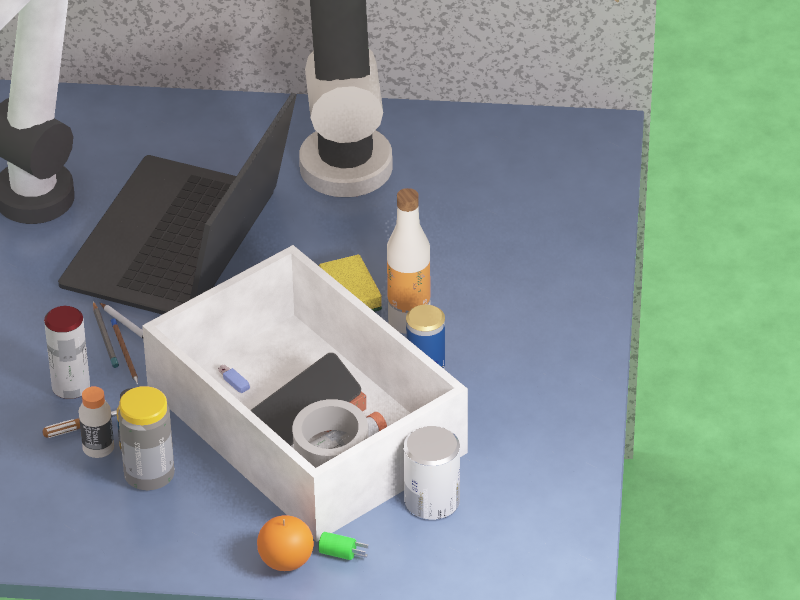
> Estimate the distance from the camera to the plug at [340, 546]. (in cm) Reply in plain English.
It's roughly 425 cm from the lens.
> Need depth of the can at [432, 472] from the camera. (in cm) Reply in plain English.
I'd say 425 cm.
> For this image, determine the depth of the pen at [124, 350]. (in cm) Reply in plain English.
It's about 456 cm away.
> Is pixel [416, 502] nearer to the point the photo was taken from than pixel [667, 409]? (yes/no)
Yes.
